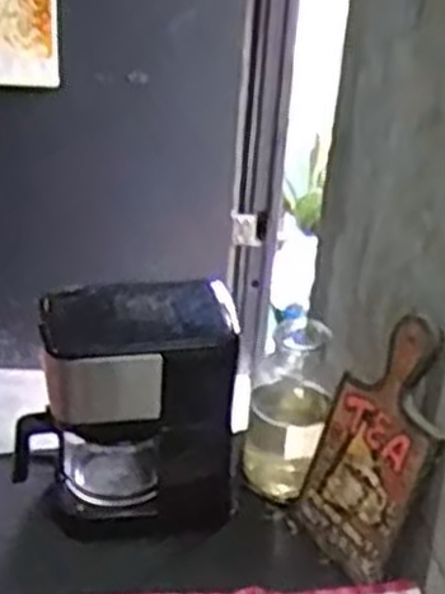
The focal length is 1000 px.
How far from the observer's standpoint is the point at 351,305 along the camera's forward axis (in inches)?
48.86

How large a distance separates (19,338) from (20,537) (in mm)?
1372

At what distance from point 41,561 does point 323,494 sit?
31.3 cm

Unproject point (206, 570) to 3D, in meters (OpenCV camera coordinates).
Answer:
(-0.015, 0.285, 1.025)

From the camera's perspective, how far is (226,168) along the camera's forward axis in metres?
2.294

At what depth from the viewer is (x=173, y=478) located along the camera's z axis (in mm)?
1105

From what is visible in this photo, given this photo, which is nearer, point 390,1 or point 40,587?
point 40,587

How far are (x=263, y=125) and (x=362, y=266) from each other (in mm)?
1113

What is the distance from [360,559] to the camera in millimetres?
1037

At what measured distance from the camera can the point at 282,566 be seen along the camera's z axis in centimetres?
105.4

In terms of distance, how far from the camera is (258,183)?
90.77 inches

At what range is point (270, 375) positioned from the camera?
3.885 ft

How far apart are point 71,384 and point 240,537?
10.46 inches

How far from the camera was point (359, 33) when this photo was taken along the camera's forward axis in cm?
125.9

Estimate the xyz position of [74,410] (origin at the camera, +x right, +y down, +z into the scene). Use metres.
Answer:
(-0.148, 0.113, 0.992)

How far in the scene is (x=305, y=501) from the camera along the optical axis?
110.0 centimetres

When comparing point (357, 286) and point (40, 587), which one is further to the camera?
point (357, 286)

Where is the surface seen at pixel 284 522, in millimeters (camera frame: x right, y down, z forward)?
(70, 253, 1117)

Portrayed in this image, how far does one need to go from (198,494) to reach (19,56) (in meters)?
1.339

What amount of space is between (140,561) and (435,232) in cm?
44.6
